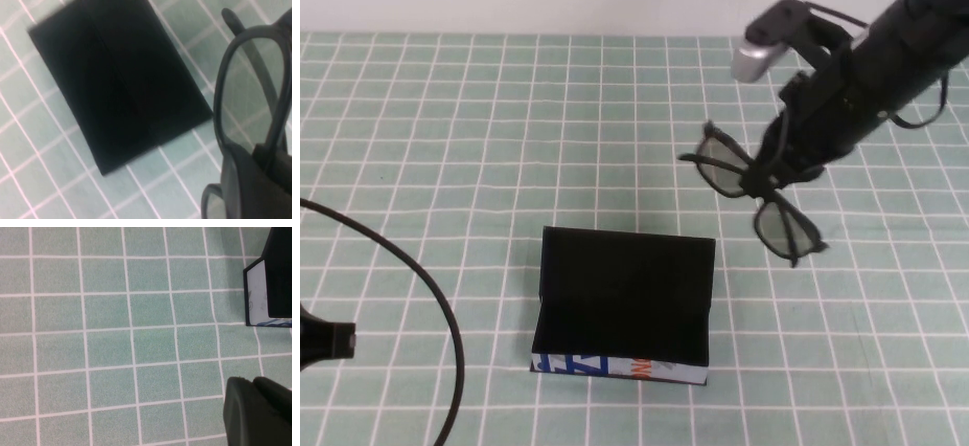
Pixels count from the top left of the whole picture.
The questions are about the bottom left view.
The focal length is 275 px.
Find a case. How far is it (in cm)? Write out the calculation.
Location: (267, 290)
Edges: (267, 238), (267, 326)
Size in pixels = 326 - 238 = 88 px
Real size ≈ 9.2 cm
Distance = focal length × real size / size in pixels = 275 × 9.2 / 88 = 28.8 cm
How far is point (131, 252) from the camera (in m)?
0.293
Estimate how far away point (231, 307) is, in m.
0.303
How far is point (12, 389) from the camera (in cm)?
25.0
